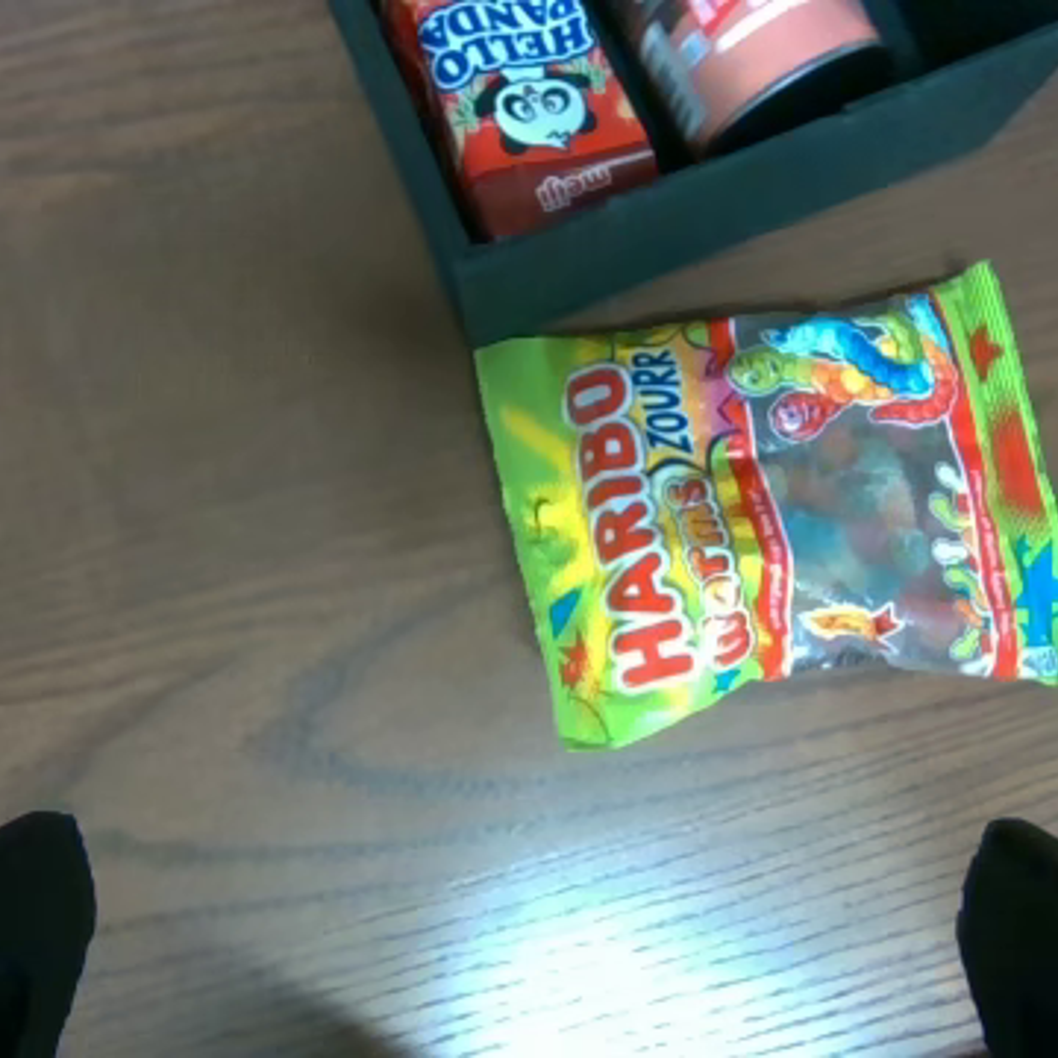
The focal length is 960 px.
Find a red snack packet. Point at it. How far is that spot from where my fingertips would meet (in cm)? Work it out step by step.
Where the fingertips would meet: pixel (511, 868), depth ≈ 9.5 cm
Red snack packet: pixel (548, 148), depth ≈ 29.1 cm
Ahead = object depth - fingertip depth = 29.1 - 9.5 = 19.6 cm
Right of the fingertips ≈ 0.9 cm
Down from the fingertips ≈ -15.0 cm
Total distance = √(ahead² + right² + down²) = √(19.6² + 0.9² + (-15.0)²) = 24.7 cm
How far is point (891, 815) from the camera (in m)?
0.321
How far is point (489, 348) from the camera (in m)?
0.332
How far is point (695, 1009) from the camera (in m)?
0.314
